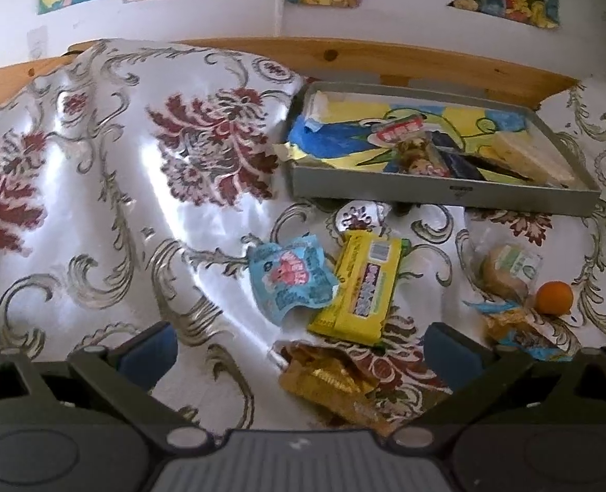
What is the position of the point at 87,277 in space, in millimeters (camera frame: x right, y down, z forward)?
(-168, 26, 268)

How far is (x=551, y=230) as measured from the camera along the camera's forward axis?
35.0 centimetres

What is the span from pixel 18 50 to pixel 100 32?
0.255 meters

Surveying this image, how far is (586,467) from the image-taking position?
0.042 meters

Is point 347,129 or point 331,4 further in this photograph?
point 331,4

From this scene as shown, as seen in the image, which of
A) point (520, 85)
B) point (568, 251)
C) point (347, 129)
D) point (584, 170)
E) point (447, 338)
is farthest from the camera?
point (520, 85)

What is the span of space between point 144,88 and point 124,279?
0.821 feet

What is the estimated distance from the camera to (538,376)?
7.7 centimetres

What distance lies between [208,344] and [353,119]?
398mm

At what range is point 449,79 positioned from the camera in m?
0.565

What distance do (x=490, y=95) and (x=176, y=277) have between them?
585 millimetres

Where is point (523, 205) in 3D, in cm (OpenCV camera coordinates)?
(23.3, -4.1, 35.8)

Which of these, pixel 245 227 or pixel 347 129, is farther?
pixel 347 129

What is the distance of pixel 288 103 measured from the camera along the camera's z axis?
476 millimetres

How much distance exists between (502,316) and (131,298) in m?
0.298

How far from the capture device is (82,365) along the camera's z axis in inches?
3.15

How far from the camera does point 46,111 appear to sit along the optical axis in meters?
0.341

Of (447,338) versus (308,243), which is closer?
(447,338)

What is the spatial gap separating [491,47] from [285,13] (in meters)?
0.385

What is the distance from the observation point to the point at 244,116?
0.428m

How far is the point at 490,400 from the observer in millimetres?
69

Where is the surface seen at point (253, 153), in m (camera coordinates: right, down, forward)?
(-0.054, -0.100, 0.408)

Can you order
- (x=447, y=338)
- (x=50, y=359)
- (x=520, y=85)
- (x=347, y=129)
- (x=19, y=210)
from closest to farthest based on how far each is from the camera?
(x=447, y=338) → (x=50, y=359) → (x=19, y=210) → (x=347, y=129) → (x=520, y=85)
